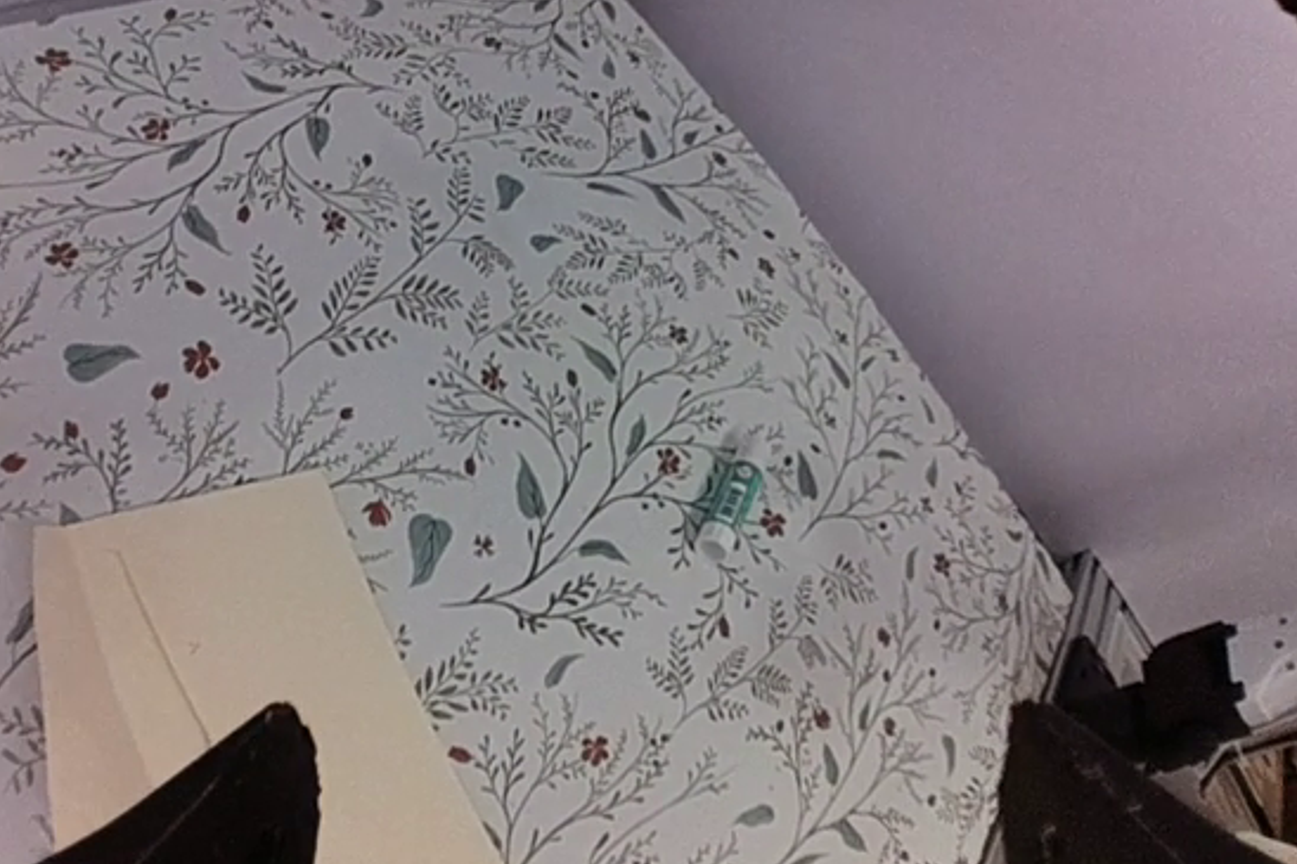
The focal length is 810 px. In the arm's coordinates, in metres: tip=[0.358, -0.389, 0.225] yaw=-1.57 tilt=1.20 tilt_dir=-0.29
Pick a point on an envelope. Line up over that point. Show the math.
Envelope: pixel (192, 614)
Where the gripper would land: (293, 806)
Offset right in the picture: about -0.049 m
Offset up in the picture: about 0.061 m
Picture right, in the arm's axes = (cos(yaw), sin(yaw)) = (cos(-1.57), sin(-1.57)) = (0.001, -1.000)
Picture up, in the arm's axes = (-sin(yaw), cos(yaw)) = (1.000, 0.001)
Move = offset right * picture right + offset up * picture up = -0.049 * (0.001, -1.000) + 0.061 * (1.000, 0.001) = (0.061, 0.049) m
Goal = tip + move = (0.358, -0.389) + (0.061, 0.049) = (0.419, -0.340) m
Length of the move = sqrt(0.061^2 + 0.049^2) = 0.078 m
Lined up before the move (within 0.02 m)? 0.078 >= 0.02, so no
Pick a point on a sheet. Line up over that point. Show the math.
Sheet: pixel (429, 242)
Where the gripper would land: (293, 806)
Offset right in the picture: about 0.011 m
Offset up in the picture: about 0.280 m
Picture right, in the arm's axes = (cos(yaw), sin(yaw)) = (cos(-1.57), sin(-1.57)) = (0.001, -1.000)
Picture up, in the arm's axes = (-sin(yaw), cos(yaw)) = (1.000, 0.001)
Move = offset right * picture right + offset up * picture up = 0.011 * (0.001, -1.000) + 0.280 * (1.000, 0.001) = (0.280, -0.011) m
Goal = tip + move = (0.358, -0.389) + (0.280, -0.011) = (0.638, -0.400) m
Length of the move = sqrt(0.280^2 + (-0.011)^2) = 0.280 m
Lined up before the move (within 0.02 m)? 0.280 >= 0.02, so no
